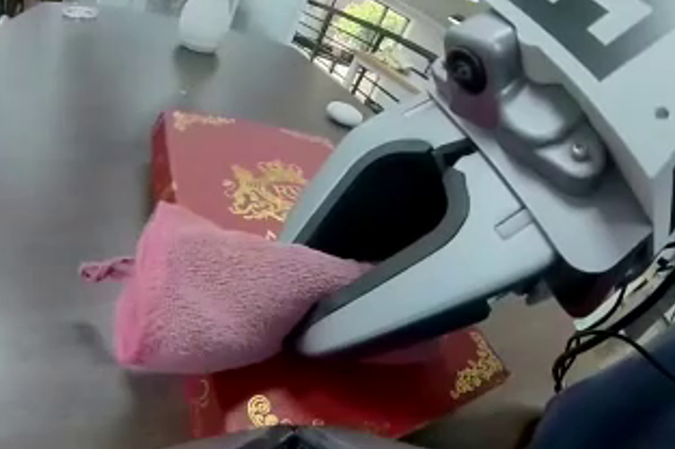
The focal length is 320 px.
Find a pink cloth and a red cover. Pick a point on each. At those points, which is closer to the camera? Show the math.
Pink cloth: pixel (210, 298), depth ~ 11.6 cm
Red cover: pixel (240, 171), depth ~ 22.4 cm
Compare the depths: 11.6 < 22.4
Closer to the camera: pink cloth
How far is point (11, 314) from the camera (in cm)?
13.6
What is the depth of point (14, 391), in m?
0.114
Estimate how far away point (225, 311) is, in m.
0.117
